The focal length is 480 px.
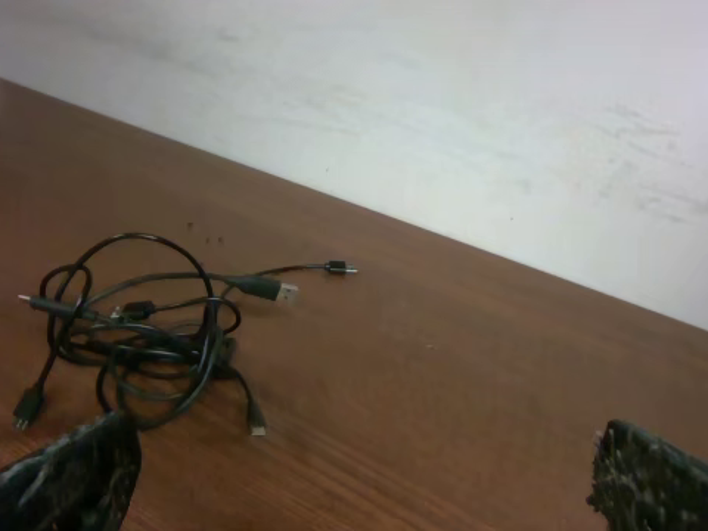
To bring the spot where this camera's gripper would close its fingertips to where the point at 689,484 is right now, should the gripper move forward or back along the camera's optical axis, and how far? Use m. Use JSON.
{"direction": "back", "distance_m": 0.028}

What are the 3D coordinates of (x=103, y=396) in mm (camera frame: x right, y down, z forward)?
(-160, 84, 313)

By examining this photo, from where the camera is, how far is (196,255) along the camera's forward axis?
482mm

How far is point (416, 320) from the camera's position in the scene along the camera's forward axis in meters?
0.45

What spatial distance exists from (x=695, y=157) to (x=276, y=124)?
1.710 feet

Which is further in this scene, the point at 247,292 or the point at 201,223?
the point at 201,223

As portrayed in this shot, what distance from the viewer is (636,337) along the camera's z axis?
0.50 meters

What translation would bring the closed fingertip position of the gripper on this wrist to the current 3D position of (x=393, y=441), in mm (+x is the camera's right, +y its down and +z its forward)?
(23, 84, 226)

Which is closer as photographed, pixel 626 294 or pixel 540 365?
pixel 540 365

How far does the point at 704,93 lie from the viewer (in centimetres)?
46.4

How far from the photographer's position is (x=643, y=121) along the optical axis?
49.5 cm

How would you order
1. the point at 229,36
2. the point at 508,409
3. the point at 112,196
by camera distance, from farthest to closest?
the point at 229,36 > the point at 112,196 > the point at 508,409

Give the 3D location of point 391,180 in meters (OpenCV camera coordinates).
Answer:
(0.052, -0.115, 0.648)

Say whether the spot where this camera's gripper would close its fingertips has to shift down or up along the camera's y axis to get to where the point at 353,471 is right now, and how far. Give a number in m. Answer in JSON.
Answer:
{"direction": "down", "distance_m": 0.092}

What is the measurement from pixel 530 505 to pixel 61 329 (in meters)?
0.34

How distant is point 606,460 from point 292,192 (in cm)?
61.8

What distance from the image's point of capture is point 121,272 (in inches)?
17.21

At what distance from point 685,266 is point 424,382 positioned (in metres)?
0.37

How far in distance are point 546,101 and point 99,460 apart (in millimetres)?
561

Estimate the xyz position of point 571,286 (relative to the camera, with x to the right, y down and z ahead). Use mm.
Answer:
(267, 26, 575)

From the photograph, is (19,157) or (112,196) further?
(19,157)

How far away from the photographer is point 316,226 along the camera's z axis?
592 mm

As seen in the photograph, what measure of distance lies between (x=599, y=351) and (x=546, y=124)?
0.852 ft

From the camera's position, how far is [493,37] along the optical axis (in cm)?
52.9

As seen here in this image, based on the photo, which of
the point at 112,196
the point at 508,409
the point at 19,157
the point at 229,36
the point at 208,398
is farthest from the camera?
the point at 229,36

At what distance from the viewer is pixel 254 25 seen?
64.8 centimetres

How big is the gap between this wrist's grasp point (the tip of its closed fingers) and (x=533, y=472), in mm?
271
